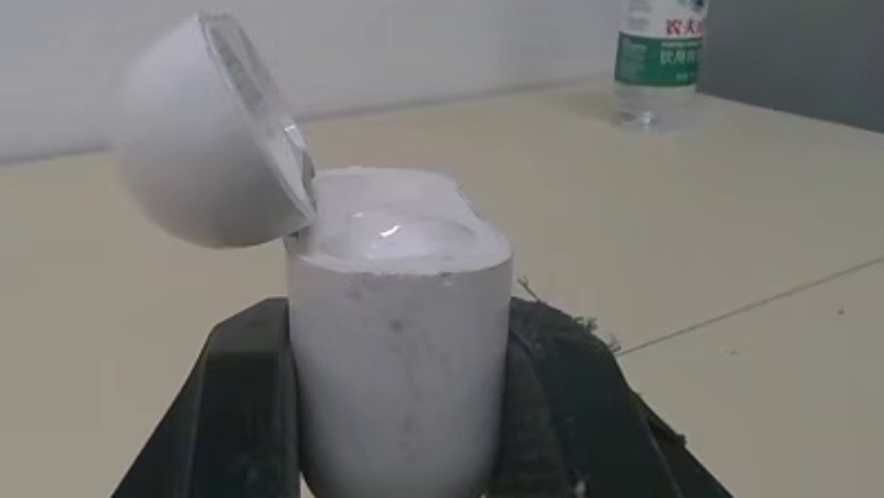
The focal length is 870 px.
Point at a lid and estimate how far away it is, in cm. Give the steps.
Position in the image: (213, 158)
Endpoints: (156, 43), (255, 241)
Size in the image = √((255 - 156)² + (241 - 43)²) = 221 px
True size ≈ 1.9 cm
Depth = focal length × true size / size in the image = 870 × 1.9 / 221 = 7.5 cm
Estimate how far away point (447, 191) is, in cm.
8.5
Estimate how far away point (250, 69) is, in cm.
8.0
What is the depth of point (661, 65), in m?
0.680
